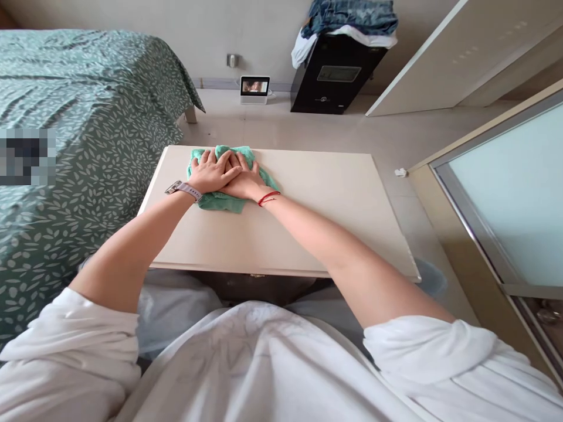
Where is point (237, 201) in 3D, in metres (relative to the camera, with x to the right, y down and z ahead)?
(-0.093, -0.026, 0.376)

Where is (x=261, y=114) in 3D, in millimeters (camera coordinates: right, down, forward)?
(-166, -1037, 1499)

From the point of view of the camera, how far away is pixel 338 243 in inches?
10.30

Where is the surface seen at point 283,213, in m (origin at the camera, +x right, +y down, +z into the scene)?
(0.002, 0.006, 0.317)

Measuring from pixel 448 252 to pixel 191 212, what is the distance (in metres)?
1.550

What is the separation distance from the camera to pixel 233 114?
1.367m

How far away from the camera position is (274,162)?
47.3 centimetres

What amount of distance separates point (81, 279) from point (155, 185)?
0.927 feet

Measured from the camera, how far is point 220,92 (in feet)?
4.570

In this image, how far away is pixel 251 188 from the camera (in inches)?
14.34

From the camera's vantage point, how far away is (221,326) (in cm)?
24.5

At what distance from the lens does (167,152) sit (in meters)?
0.410

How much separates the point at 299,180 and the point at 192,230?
295 mm

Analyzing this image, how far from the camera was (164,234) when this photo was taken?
0.249 metres

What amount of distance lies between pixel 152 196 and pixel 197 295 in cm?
32.0

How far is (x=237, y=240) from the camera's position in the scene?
1.120 feet

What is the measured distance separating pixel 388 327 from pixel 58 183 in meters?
0.651
